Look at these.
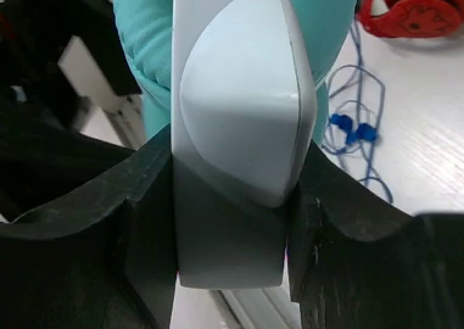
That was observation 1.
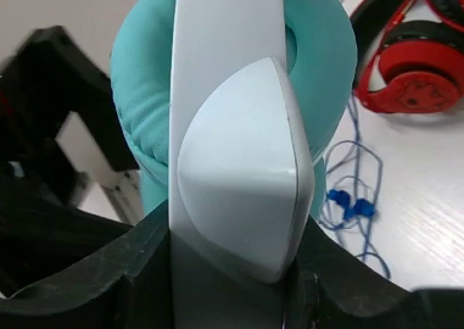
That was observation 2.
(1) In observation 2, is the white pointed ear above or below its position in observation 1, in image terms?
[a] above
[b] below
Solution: b
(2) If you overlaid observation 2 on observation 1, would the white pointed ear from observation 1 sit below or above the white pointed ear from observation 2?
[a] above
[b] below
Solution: a
